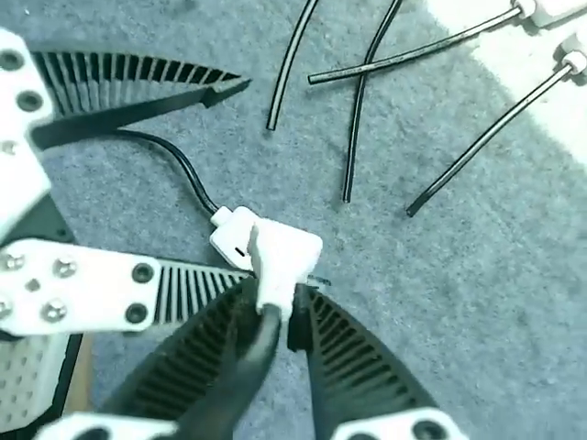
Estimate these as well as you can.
* **closer to viewer the surface at (378,285) vs the surface at (201,82):** The surface at (201,82)
* **camera range to the surface at (451,159):** 9.5 in
* **more remote of the surface at (532,185) and the surface at (141,311):** The surface at (532,185)
* **the surface at (372,306) depth:** 9.5 in
* **sensor-to-surface at (487,372) distance:** 9.5 in
* **dist the surface at (372,306) to the surface at (451,159):** 3.8 in
* **spatial distance the surface at (141,311) to the surface at (532,185):** 8.8 in
